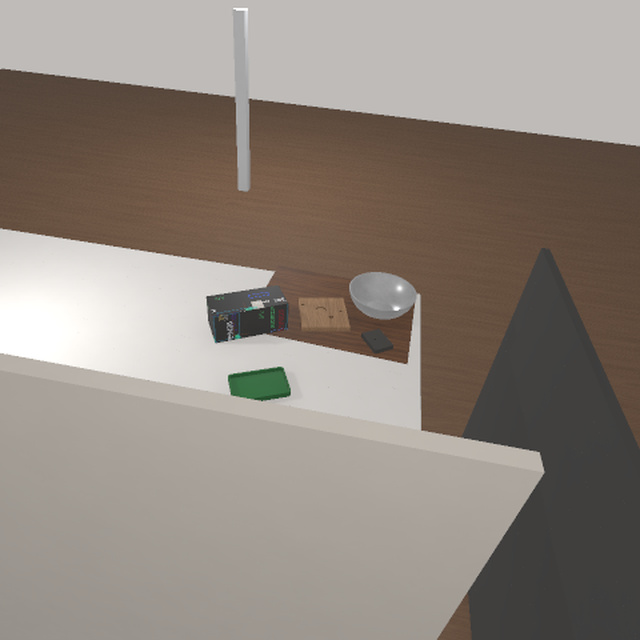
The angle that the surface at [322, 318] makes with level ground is 2°.
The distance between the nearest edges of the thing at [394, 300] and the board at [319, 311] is 2.5 centimeters.
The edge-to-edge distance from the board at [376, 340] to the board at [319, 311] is 3.3 centimeters.
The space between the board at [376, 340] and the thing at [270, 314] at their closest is 17.9 centimeters.
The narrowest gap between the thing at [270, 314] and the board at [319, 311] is 3.3 centimeters.
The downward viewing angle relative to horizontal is 38°.
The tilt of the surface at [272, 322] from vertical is 0°.
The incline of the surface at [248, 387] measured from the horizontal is 0°.
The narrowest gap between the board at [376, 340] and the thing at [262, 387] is 22.1 centimeters.
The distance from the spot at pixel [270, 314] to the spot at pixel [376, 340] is 26.0 centimeters.
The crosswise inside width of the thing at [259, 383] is 7.1 centimeters.
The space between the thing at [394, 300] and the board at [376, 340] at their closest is 2.8 centimeters.
